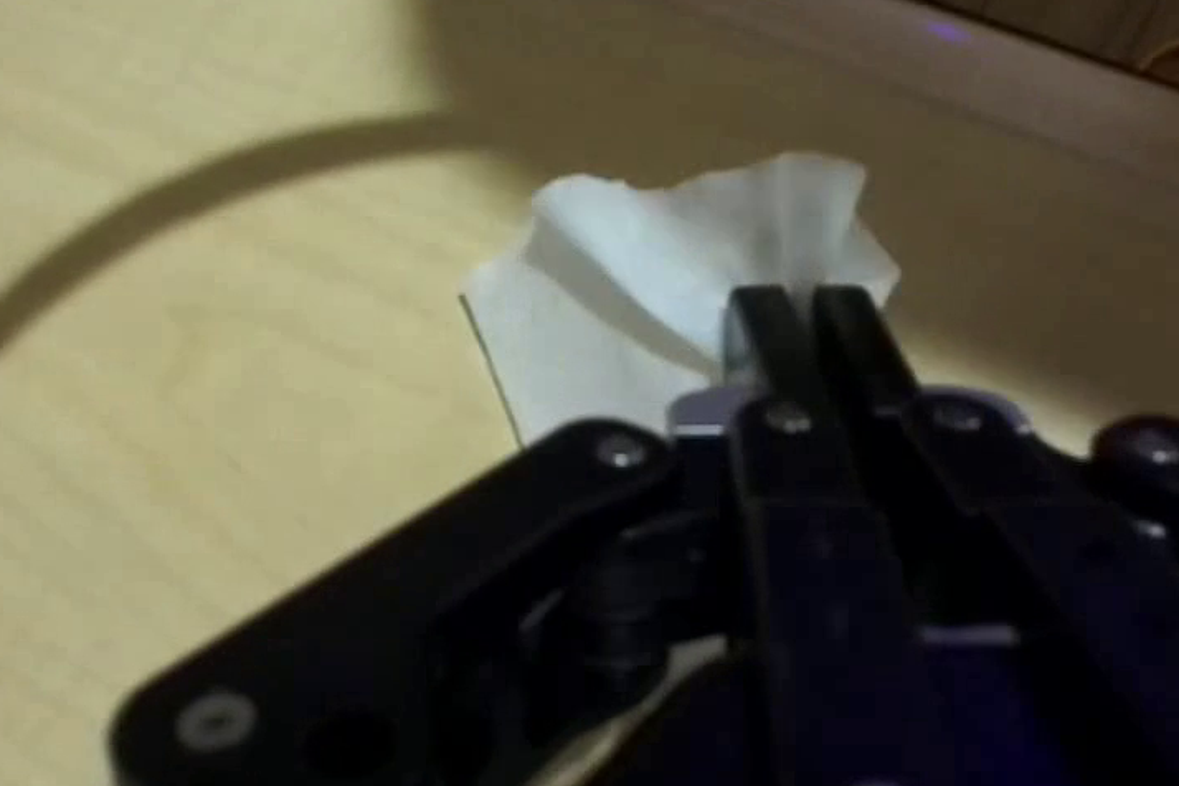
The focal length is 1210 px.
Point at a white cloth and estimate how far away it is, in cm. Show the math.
Position in the image: (595, 303)
Opposite edges: (486, 352), (854, 210)
Span in the image = sqrt((854 - 486)^2 + (352 - 210)^2) = 394 px
Actual span ≈ 6.0 cm
Distance = focal length * actual span / span in the image = 1210 * 6.0 / 394 = 18.4 cm
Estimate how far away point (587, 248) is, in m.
0.180
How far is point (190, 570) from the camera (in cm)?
20.6
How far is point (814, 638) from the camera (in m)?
0.087
